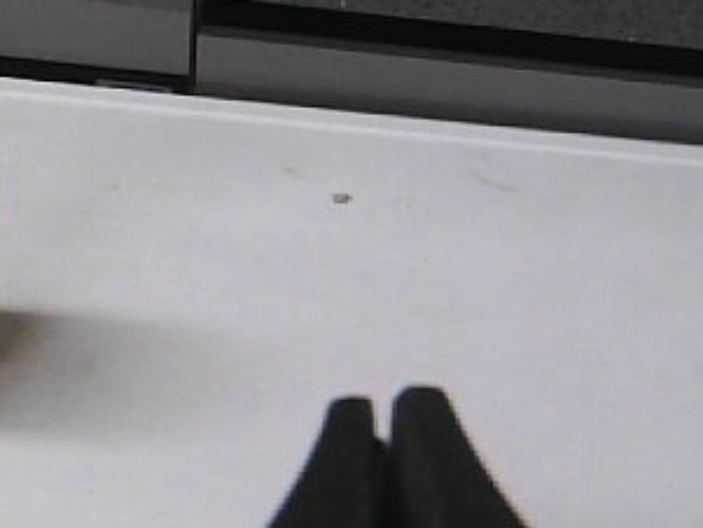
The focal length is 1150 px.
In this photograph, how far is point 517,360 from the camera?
0.424 m

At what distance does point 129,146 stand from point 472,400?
0.222m

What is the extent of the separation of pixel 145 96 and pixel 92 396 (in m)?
0.234

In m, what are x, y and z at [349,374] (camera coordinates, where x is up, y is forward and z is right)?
(-0.039, 0.410, -0.001)

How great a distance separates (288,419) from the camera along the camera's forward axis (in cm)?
38.7

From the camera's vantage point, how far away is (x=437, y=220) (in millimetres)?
503

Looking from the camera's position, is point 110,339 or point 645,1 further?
point 645,1

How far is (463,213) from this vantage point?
511mm

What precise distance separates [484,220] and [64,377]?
200 mm

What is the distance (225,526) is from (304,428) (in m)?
0.050

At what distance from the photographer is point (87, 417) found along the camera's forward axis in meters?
0.378

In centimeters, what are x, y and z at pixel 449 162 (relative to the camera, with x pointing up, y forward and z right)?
(4.9, 55.0, 4.7)

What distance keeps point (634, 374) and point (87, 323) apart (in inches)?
7.84

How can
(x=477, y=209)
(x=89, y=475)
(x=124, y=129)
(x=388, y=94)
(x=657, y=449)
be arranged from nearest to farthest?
(x=89, y=475) < (x=657, y=449) < (x=477, y=209) < (x=124, y=129) < (x=388, y=94)

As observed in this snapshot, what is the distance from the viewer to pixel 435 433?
104mm

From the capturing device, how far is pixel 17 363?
397 millimetres

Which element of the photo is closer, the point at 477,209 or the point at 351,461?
the point at 351,461

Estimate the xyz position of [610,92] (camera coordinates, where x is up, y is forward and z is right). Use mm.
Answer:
(89, 586, 134)

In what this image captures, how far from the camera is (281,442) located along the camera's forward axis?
376 millimetres

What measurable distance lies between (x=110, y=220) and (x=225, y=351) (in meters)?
0.100

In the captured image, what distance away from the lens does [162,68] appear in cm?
59.3

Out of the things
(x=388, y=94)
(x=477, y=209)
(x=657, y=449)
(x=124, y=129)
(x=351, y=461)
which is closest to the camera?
(x=351, y=461)

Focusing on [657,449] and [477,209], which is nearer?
[657,449]
